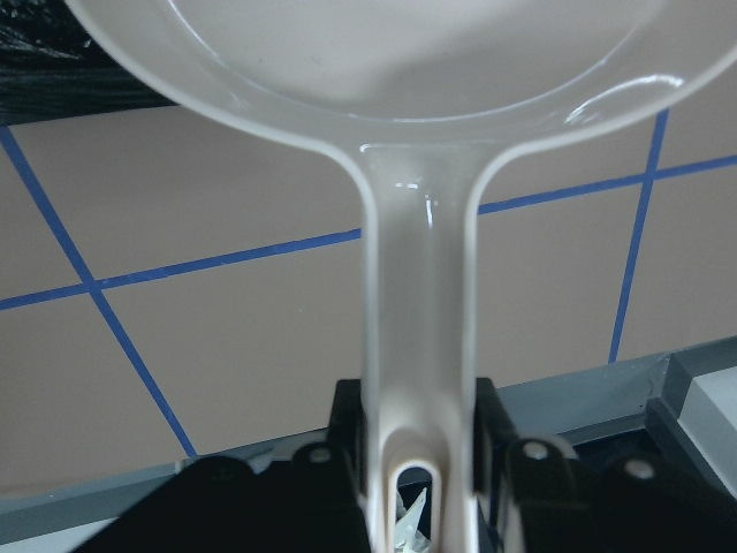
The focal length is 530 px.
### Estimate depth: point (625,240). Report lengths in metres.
Roughly 0.493 m.

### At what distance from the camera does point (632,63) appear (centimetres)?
Close to 17.1 cm.

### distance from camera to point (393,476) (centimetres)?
Maybe 14.5 cm.

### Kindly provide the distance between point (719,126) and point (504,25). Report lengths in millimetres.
It's about 362 mm.

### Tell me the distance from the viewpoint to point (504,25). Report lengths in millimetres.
Roughly 180 mm.

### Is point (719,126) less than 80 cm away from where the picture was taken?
Yes

